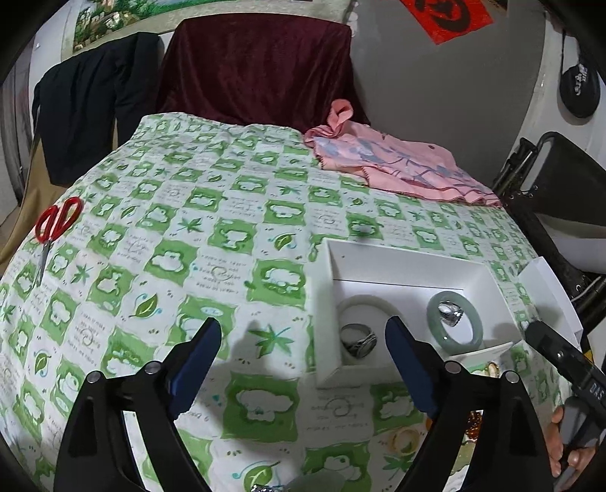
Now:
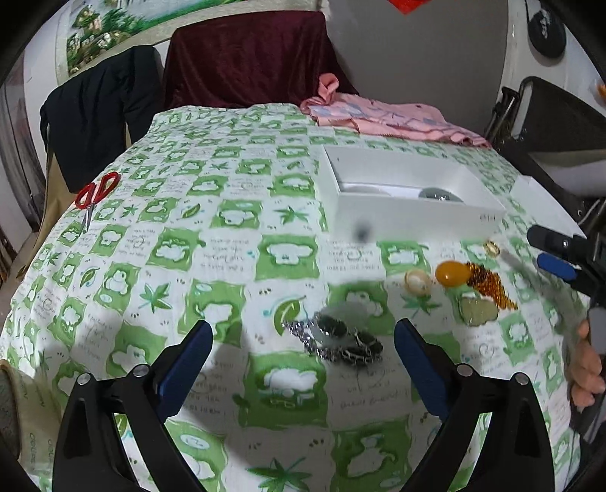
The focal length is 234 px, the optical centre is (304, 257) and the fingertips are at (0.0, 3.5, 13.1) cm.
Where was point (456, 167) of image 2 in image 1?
[475, 268]
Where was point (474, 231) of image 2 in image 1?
[479, 360]
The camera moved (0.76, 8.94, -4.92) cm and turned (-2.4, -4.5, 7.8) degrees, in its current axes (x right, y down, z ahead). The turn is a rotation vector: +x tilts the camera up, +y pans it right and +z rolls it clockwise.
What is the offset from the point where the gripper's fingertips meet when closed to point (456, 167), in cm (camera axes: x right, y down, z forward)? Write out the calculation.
Match in image 1: (475, 268)
Lens distortion: too large to triangulate
Depth ≈ 22.9 cm
Right of the camera ≈ 19.0 cm
Down from the camera ≈ -11.3 cm
Offset = (right, down, depth) − fingertips = (19.0, -11.3, 22.9) − (0.0, 3.5, 13.1) = (19.0, -14.8, 9.8) cm
Between the fingers? no
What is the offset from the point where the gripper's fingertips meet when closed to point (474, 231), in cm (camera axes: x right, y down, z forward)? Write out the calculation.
Match in image 1: (479, 360)
Lens distortion: too large to triangulate
Depth ≈ 18.6 cm
Right of the camera ≈ 16.9 cm
Down from the camera ≈ -2.6 cm
Offset = (right, down, depth) − fingertips = (16.9, -2.6, 18.6) − (0.0, 3.5, 13.1) = (16.9, -6.1, 5.5) cm
Between the fingers? no
